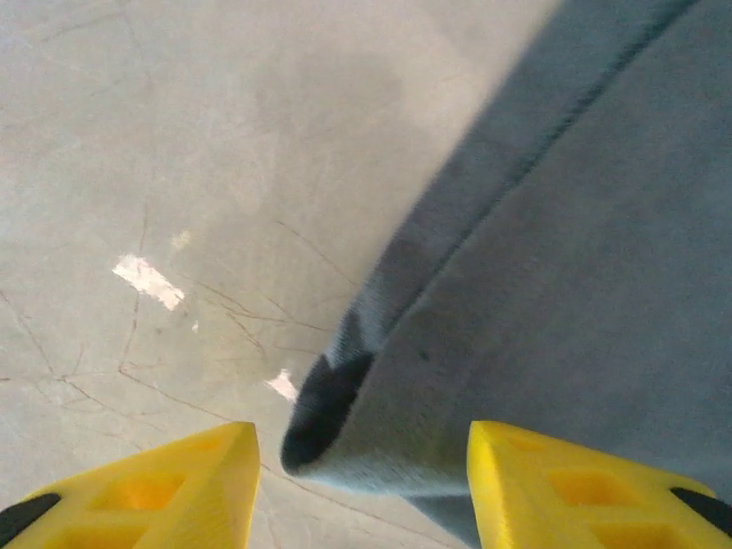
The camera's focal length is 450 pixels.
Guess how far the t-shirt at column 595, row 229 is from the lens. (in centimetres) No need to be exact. Looks like 10 cm.
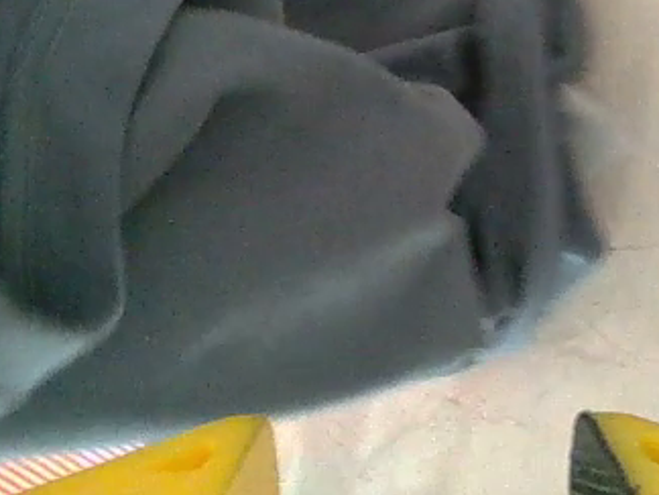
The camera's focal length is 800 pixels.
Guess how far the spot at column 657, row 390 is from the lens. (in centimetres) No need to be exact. Looks like 34 cm.
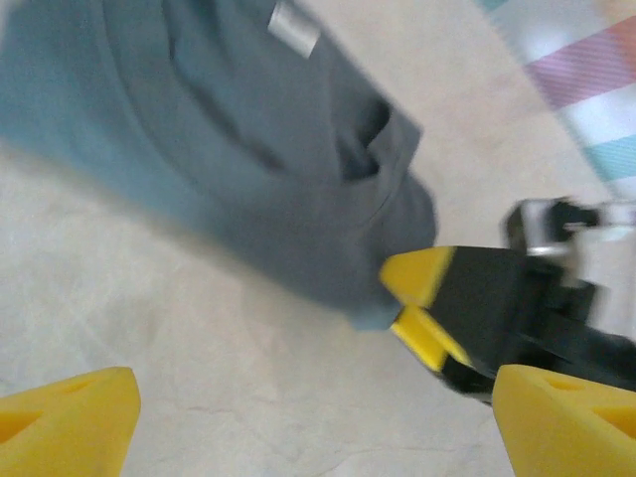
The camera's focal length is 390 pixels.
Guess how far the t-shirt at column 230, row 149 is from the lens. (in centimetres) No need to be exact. Looks like 21 cm.
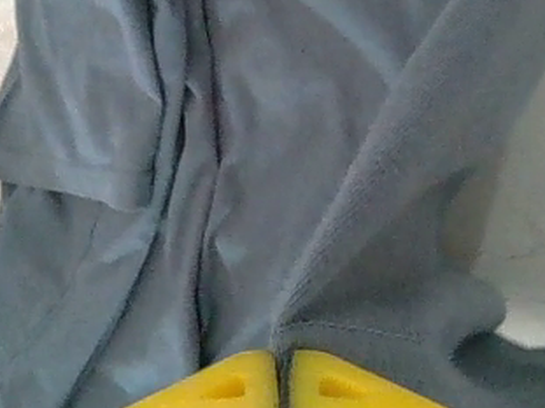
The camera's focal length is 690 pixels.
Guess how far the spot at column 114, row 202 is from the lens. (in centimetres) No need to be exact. Looks like 38 cm.
